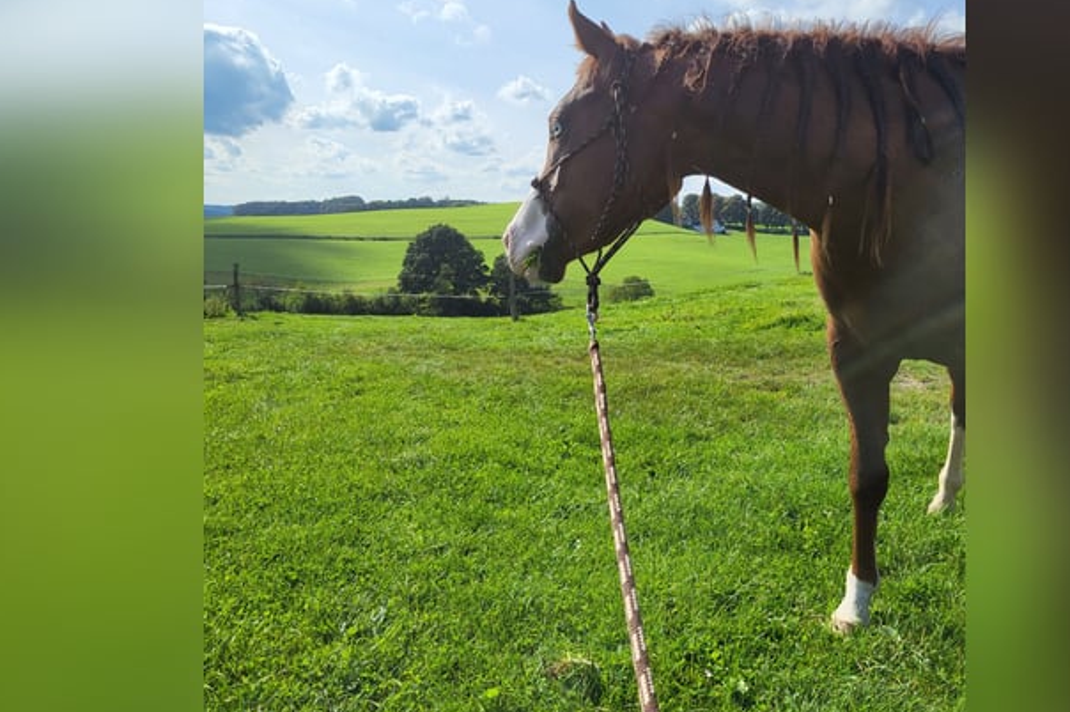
Lengthwise, the halter comes in at around 0.66 meters.
The range from the camera to the halter is 1.90 meters.
Measured from the camera, the horse located at (806,165) is 1.79 meters away.
